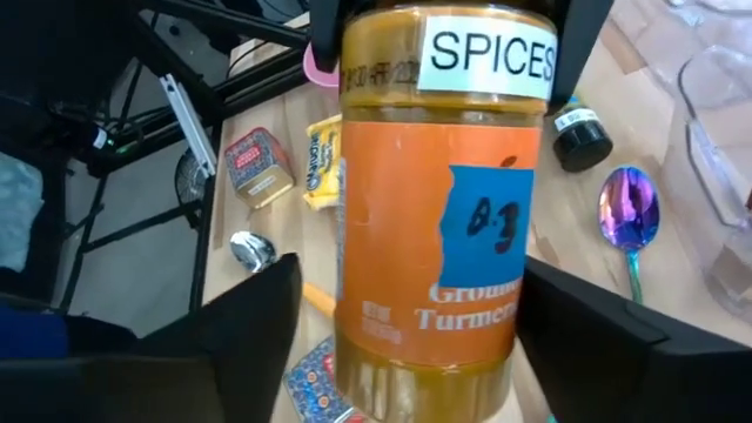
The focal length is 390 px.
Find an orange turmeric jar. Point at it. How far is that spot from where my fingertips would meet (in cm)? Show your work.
Where the fingertips would meet: at (411, 274), depth ≈ 10.9 cm
Orange turmeric jar: at (441, 212), depth ≈ 7.3 cm
Ahead = object depth - fingertip depth = 7.3 - 10.9 = -3.6 cm
Right of the fingertips ≈ 0.2 cm
Down from the fingertips ≈ -1.8 cm
Distance = sqrt(ahead^2 + right^2 + down^2) = sqrt((-3.6)^2 + 0.2^2 + (-1.8)^2) = 4.0 cm
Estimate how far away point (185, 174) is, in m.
1.196
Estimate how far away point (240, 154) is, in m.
0.488
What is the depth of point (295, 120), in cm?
55.0
